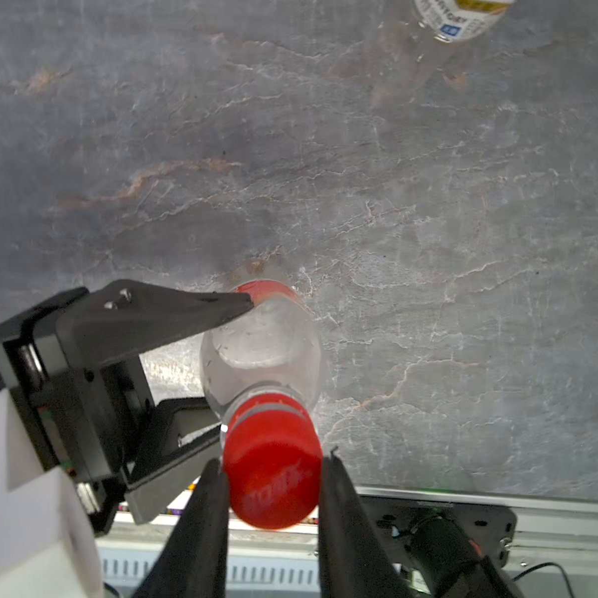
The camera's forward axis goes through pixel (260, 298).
Operator: Could you estimate the x, y, z coordinates of the shorter bottle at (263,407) relative to the camera? I'd like them in meters, and the axes are x forward, y left, z up.
Robot: (0.098, 0.001, -0.032)
